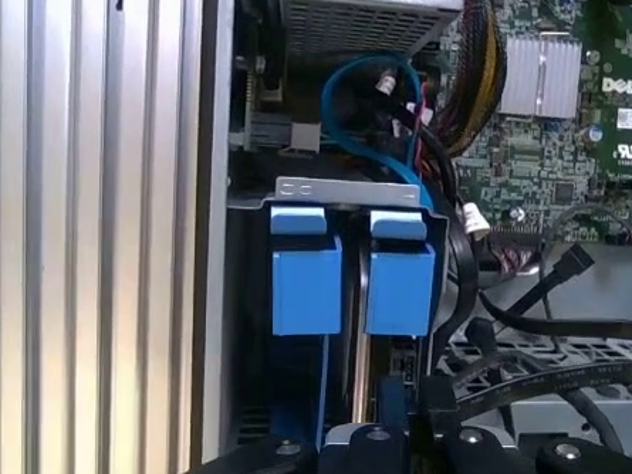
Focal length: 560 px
<question>What is the direct line distance between the spot at pixel column 406, row 124 and the disk located at column 399, row 291, in millimeters?</question>
<answer>Straight line: 83 mm.</answer>
<question>Which of the spot at pixel column 609, row 29 and the disk located at column 399, row 291 is the camera farther from?</question>
<answer>That's the spot at pixel column 609, row 29.</answer>
<question>need distance the spot at pixel column 494, row 270 to the spot at pixel column 458, row 84
In millimeters, please.</question>
<answer>They're about 119 mm apart.</answer>
<question>What is the depth value of the spot at pixel column 6, row 371, in millimeters?</question>
<answer>Maybe 327 mm.</answer>
<question>Verify: the spot at pixel column 547, row 206 has smaller depth from the camera than the spot at pixel column 406, row 124. Write 1 for yes and 0 for no.</question>
<answer>0</answer>
<question>How far away does the spot at pixel column 494, row 270 sit from the point where this was shot, in millimeters?</question>
<answer>The camera is 309 mm from the spot at pixel column 494, row 270.</answer>
<question>Camera-to-spot at pixel column 458, row 84 range, in millimeters?</question>
<answer>Estimated at 235 mm.</answer>
